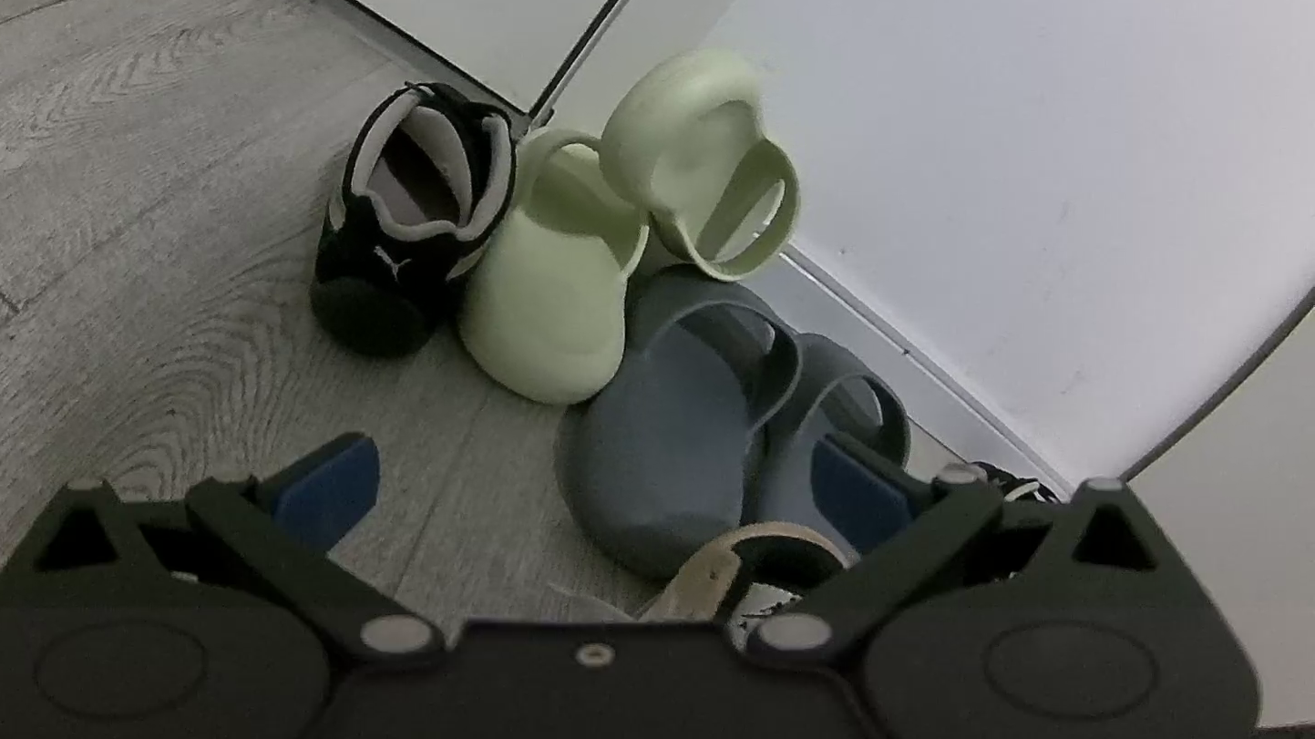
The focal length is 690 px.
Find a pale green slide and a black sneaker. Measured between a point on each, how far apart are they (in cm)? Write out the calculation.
Pale green slide: at (689, 149), depth ≈ 39.8 cm
Black sneaker: at (421, 195), depth ≈ 35.0 cm
Offset across the image ≈ 14.9 cm
Depth offset = 39.8 - 35.0 = 4.8 cm
Total distance = sqrt(offset across the image^2 + depth offset^2) = sqrt(14.9^2 + 4.8^2) = 15.7 cm
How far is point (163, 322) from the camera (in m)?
0.27
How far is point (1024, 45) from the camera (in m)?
0.47
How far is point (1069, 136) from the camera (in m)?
0.50
